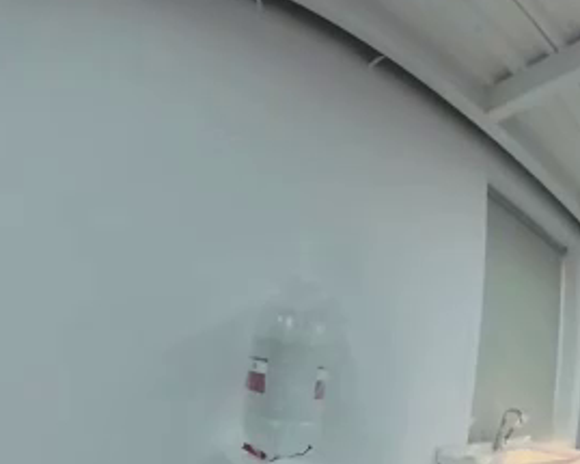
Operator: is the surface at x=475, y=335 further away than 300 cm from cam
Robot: No
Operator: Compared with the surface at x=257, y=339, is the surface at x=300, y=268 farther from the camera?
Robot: Yes
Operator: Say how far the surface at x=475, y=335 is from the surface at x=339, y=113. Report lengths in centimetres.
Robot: 137
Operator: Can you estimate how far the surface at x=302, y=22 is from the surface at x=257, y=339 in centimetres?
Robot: 158
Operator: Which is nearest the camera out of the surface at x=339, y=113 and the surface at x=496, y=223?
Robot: surface at x=339, y=113
